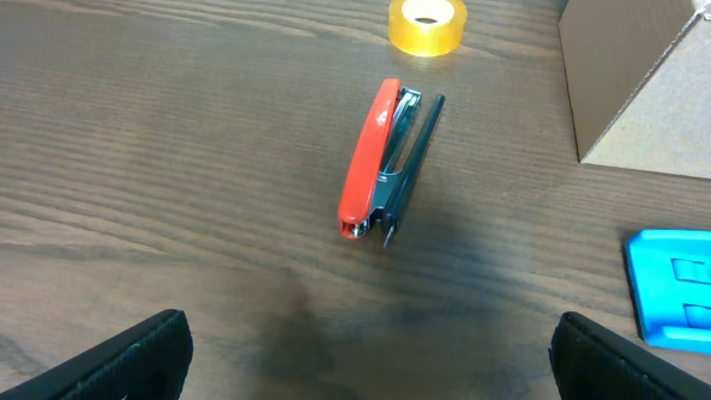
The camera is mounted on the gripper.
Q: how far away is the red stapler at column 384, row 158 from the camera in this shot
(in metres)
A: 0.213 m.
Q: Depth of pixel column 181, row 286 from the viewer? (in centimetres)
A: 19.3 cm.
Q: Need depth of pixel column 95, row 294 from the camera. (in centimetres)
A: 19.3 cm.
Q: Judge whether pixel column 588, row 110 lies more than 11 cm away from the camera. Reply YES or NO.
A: YES.
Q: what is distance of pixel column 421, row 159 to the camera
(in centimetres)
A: 22.7 cm.
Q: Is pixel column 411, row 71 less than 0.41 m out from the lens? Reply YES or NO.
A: YES.
